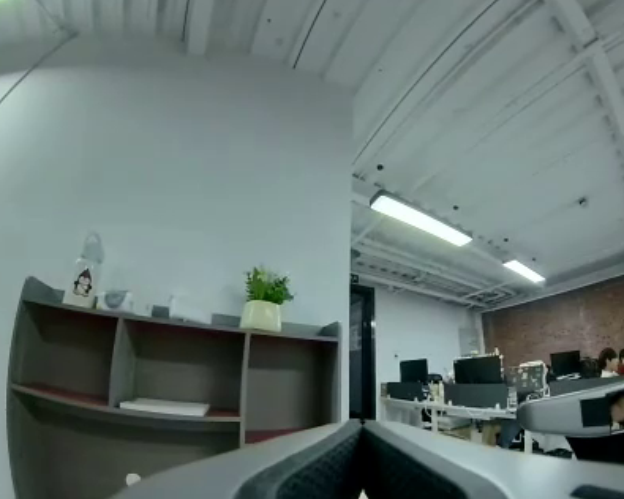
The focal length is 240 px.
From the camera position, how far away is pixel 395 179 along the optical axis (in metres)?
2.19

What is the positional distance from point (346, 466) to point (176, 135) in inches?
44.14

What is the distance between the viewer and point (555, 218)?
208.1cm

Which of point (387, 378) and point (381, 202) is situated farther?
point (387, 378)

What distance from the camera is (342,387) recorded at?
2.160 feet

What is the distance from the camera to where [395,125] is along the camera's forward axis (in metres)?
1.73

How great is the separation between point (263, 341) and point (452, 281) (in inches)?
161.87

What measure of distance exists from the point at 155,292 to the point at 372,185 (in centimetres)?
206.6

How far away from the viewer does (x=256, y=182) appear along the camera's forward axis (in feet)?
2.99

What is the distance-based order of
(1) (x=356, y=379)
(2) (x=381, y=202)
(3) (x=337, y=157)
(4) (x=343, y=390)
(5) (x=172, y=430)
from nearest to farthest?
1. (5) (x=172, y=430)
2. (4) (x=343, y=390)
3. (3) (x=337, y=157)
4. (2) (x=381, y=202)
5. (1) (x=356, y=379)

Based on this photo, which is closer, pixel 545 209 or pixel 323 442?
pixel 323 442

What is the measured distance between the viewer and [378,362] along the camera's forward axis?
3341mm

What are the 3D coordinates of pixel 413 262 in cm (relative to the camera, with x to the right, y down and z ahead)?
(141.9, 15.3, 318.5)

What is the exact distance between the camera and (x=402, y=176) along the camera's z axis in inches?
84.15

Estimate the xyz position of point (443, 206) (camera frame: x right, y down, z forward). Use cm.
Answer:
(139.3, -52.7, 238.8)

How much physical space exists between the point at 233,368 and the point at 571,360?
16.227 ft

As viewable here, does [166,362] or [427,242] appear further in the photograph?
[427,242]

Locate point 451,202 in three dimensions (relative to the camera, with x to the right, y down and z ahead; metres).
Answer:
(1.447, -0.558, 2.316)

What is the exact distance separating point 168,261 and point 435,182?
7.411 ft

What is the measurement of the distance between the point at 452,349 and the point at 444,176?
3.51 metres

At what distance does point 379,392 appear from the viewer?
313.7 centimetres

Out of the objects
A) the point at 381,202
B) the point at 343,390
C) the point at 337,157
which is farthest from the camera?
the point at 381,202

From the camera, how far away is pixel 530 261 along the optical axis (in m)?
2.95
